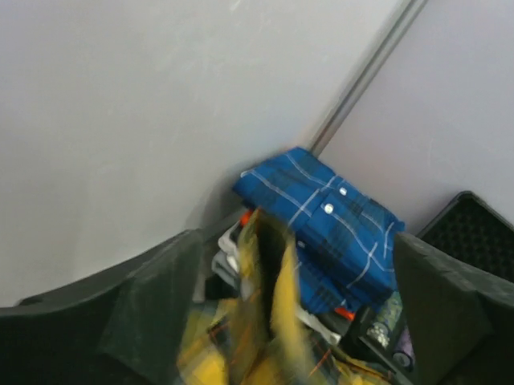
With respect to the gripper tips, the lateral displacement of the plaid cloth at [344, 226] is sixty-seven millimetres to the right.
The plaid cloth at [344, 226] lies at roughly five hundred nine millimetres from the camera.
